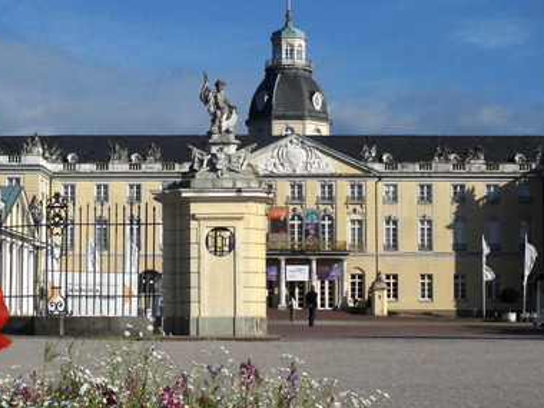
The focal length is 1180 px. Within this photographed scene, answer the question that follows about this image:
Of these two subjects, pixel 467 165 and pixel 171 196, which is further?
pixel 467 165

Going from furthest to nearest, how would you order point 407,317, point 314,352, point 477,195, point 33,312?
point 477,195 → point 407,317 → point 33,312 → point 314,352

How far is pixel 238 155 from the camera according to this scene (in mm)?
23310

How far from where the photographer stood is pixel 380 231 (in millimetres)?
74967

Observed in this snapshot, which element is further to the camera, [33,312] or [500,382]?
[33,312]

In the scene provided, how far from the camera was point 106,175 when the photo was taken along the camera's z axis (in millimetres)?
71979

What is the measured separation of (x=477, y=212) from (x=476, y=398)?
63621 millimetres

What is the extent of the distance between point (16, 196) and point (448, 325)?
74.6 ft

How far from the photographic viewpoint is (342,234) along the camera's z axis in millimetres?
74846

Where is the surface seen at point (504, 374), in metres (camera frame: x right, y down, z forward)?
(3.17, 2.32, 16.41)

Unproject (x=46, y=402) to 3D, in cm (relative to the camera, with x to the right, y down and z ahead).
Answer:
(-155, 137, 810)

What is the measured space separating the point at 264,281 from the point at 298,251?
49.6m

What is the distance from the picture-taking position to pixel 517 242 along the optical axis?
7494 cm

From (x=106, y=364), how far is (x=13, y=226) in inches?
599

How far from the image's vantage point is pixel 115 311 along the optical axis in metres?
33.2

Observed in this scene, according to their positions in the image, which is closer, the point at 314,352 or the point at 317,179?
the point at 314,352

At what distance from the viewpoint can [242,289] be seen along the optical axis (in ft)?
74.7

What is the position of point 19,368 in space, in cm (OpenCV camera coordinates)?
(-306, 199, 1422)

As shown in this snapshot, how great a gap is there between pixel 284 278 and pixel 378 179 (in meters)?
13.0

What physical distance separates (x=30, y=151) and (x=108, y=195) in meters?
5.45

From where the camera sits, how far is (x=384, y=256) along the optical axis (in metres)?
74.8

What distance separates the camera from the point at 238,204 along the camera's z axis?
22.7m

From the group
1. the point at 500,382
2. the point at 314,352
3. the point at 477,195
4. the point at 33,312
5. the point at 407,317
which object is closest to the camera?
the point at 500,382
